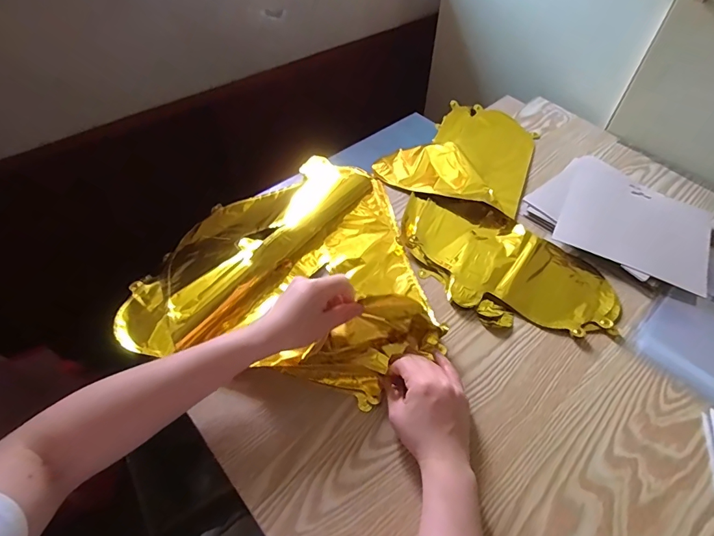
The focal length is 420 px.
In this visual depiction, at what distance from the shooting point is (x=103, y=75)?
2.897 feet

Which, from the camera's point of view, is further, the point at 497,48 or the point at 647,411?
the point at 497,48

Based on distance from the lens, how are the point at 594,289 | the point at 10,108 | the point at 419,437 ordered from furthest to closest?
the point at 10,108, the point at 594,289, the point at 419,437

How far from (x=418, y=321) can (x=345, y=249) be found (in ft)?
0.49

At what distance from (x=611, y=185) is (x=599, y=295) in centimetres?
20.8

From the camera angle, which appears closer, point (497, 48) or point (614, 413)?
point (614, 413)

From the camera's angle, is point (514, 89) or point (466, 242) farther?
point (514, 89)

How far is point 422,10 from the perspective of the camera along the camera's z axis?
3.761ft

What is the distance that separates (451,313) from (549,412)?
0.15 m

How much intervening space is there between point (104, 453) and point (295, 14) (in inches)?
41.24

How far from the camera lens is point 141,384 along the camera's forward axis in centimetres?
37.4

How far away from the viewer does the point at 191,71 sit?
1.03 m

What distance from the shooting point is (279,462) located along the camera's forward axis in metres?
0.42

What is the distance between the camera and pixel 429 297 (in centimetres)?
53.8

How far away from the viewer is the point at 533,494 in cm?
40.6

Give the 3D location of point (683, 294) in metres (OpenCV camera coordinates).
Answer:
(0.429, 0.035, 0.559)

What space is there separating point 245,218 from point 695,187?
2.324 ft

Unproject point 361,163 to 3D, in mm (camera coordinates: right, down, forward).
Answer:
(8, -185, 754)

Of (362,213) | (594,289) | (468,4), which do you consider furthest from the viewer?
(468,4)

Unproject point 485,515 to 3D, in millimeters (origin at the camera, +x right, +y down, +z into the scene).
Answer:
(119, 229, 393)

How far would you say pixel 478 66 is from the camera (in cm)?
106.9

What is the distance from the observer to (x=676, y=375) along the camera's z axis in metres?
0.49

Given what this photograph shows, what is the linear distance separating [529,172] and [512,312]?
285 millimetres
